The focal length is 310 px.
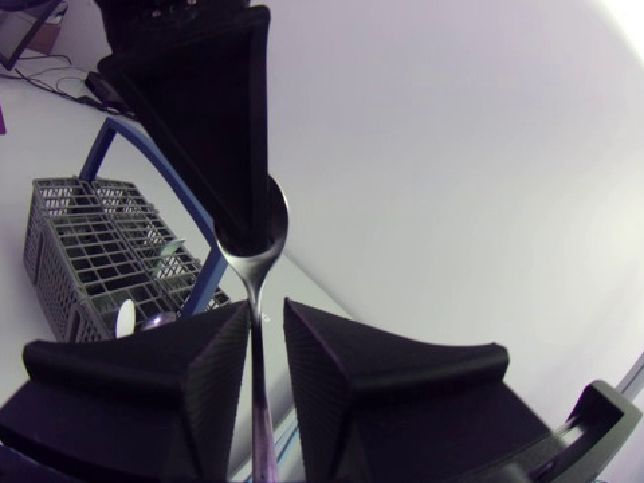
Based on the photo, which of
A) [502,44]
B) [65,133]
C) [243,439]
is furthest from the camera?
[502,44]

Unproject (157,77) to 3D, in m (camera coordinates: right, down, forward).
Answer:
(-0.046, -0.048, 0.070)

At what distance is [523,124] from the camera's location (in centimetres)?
57.9

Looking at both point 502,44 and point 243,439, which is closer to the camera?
point 243,439

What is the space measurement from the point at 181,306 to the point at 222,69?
224 mm

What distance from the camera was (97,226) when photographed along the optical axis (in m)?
0.242

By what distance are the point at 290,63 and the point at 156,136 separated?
78.3 centimetres

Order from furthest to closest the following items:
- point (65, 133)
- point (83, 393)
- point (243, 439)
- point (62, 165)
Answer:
point (65, 133) > point (62, 165) > point (243, 439) > point (83, 393)

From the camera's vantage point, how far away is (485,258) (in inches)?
25.97

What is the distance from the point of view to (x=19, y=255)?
23.8 cm

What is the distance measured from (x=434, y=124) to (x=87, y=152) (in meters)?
0.802

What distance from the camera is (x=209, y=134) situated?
86mm

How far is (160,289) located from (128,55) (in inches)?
8.92

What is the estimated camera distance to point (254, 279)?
11.4cm

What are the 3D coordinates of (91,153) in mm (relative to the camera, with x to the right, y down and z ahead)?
(-250, -97, 256)

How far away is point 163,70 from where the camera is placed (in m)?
0.069

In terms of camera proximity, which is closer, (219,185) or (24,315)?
(219,185)

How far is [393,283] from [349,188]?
0.839 feet

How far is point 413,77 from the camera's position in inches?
25.21

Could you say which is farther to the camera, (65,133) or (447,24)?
(447,24)

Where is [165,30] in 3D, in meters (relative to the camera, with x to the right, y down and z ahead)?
(-0.040, -0.057, 0.059)

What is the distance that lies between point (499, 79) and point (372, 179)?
1.396 feet

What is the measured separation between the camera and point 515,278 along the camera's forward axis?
2.100ft
